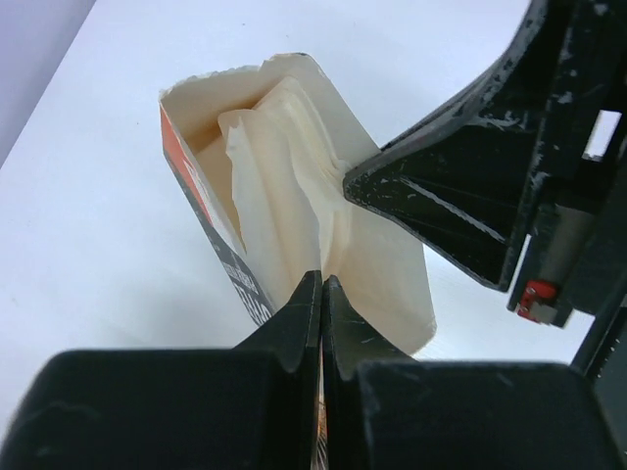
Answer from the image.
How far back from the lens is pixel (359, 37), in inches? The depth is 17.6 in.
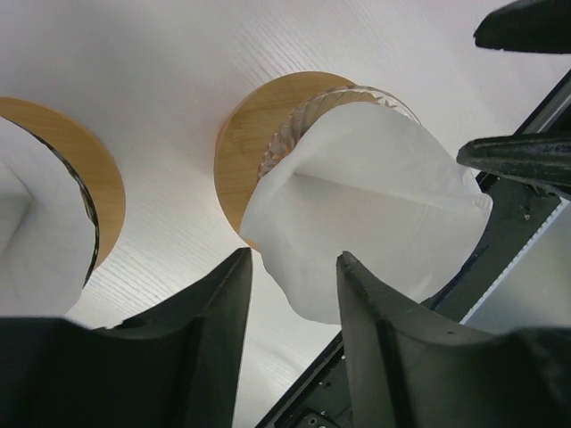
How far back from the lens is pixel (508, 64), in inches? The depth is 16.0 in.
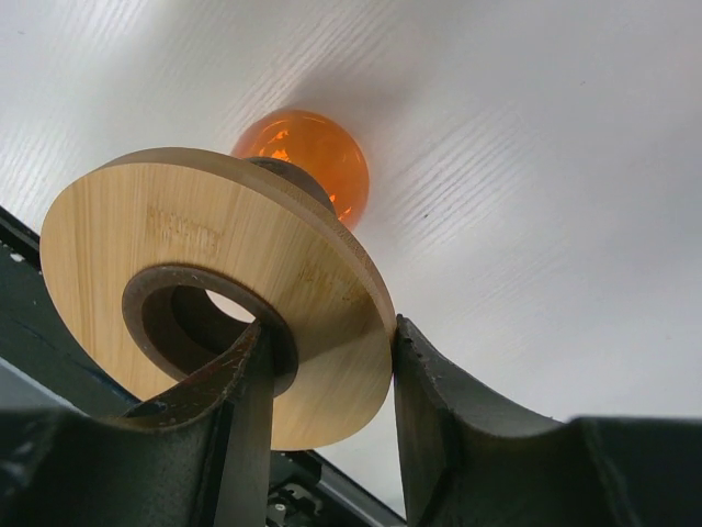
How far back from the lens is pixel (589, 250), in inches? The depth is 11.0 in.
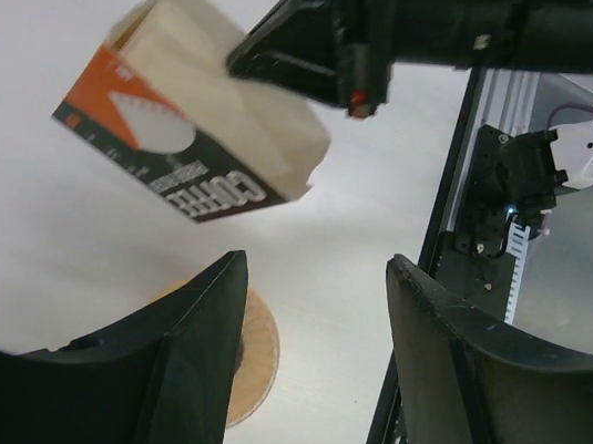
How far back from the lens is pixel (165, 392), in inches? The depth is 2.9 in.
